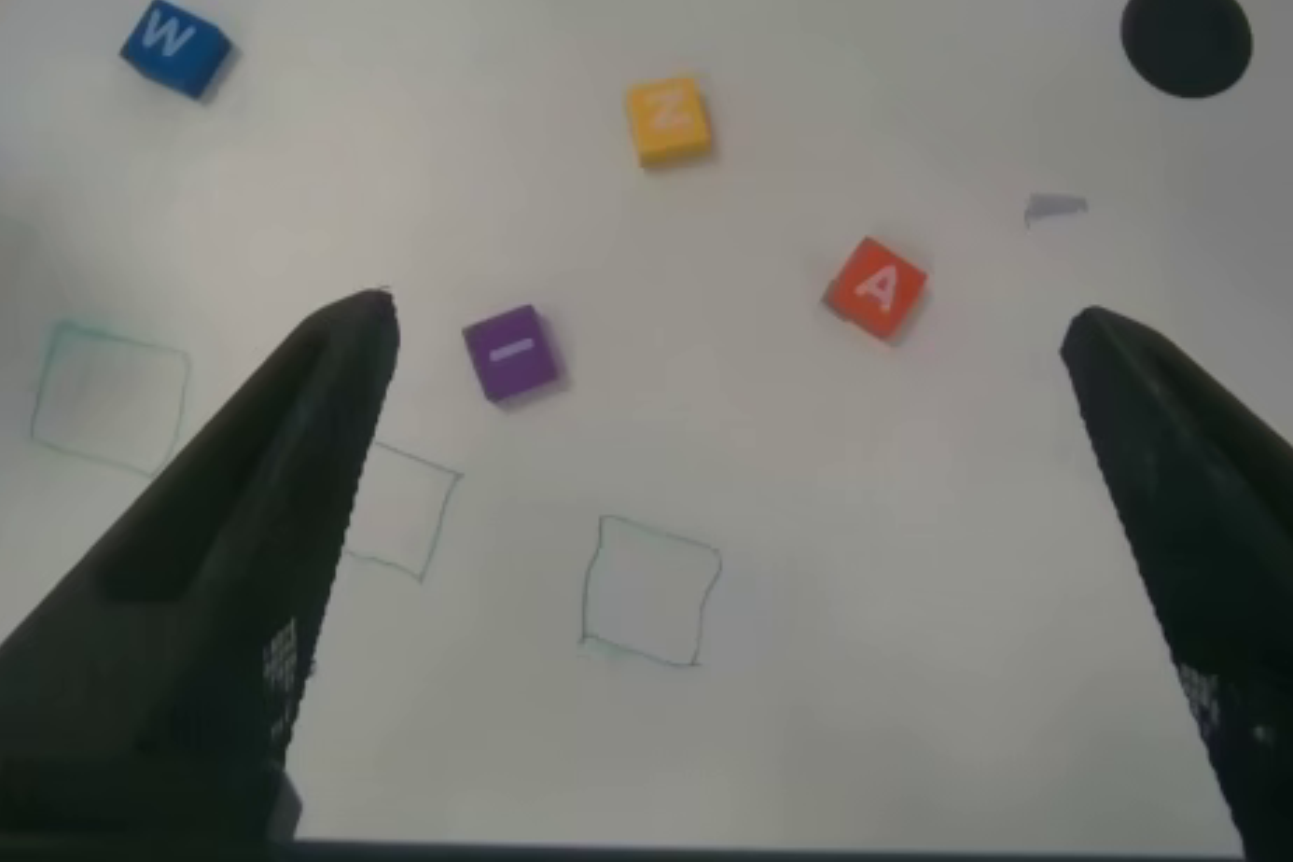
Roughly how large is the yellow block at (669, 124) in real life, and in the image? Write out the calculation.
True span ≈ 3.4 cm
Edges: (662, 81), (677, 163)
Span in the image = √((677 - 662)² + (163 - 81)²) = 83 px
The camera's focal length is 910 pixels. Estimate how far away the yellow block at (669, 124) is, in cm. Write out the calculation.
Depth = focal length · true span / span in the image = 910 · 3.4 / 83 = 37.3 cm
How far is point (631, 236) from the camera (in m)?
0.38
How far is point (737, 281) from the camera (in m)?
0.38
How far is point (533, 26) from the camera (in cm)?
39.2
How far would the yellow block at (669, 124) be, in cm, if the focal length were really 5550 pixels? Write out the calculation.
Depth = focal length · true span / span in the image = 5550 · 3.4 / 83 = 227.3 cm
